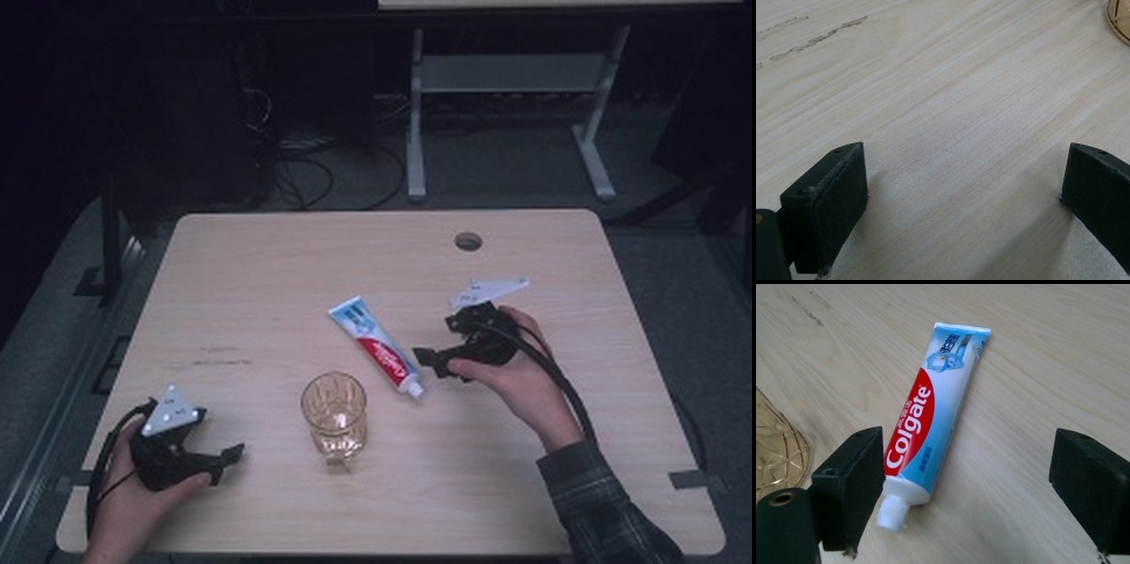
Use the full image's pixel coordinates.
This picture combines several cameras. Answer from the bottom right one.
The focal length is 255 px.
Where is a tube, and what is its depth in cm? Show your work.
Position in the image: (934, 417)
Edges: (901, 415), (952, 434)
Span in pixels = √((952 - 901)² + (434 - 415)²) = 54 px
Real span ≈ 3.9 cm
Distance = focal length × real span / span in pixels = 255 × 3.9 / 54 = 18.4 cm
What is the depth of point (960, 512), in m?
0.173
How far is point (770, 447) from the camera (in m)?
0.163
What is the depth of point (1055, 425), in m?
0.203
